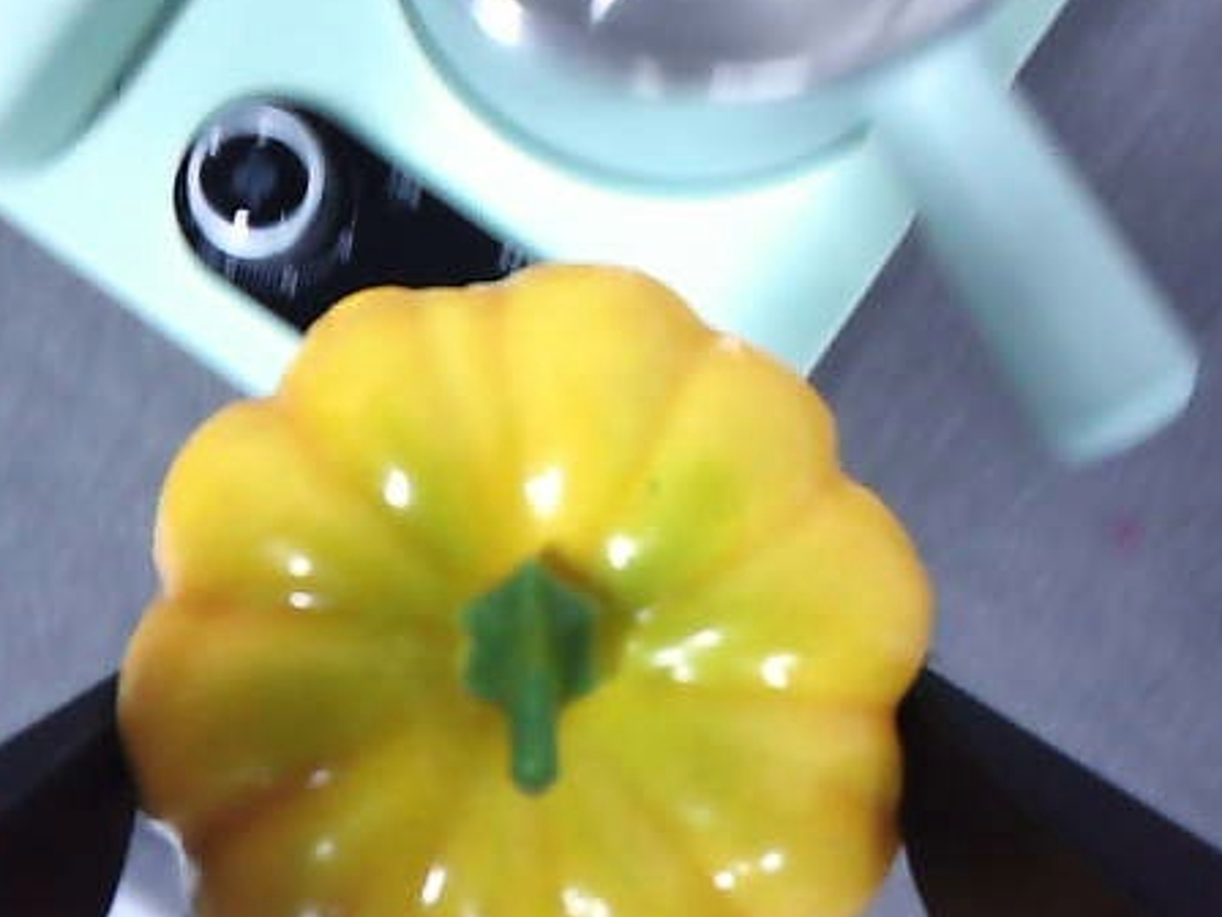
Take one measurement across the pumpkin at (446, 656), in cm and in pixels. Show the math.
Real size ≈ 6.8 cm
Edge pixels: (145, 611), (892, 723)
Size in the image = √((892 - 145)² + (723 - 611)²) = 755 px
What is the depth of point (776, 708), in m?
0.108
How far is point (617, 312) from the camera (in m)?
0.115
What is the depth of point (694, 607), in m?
0.109
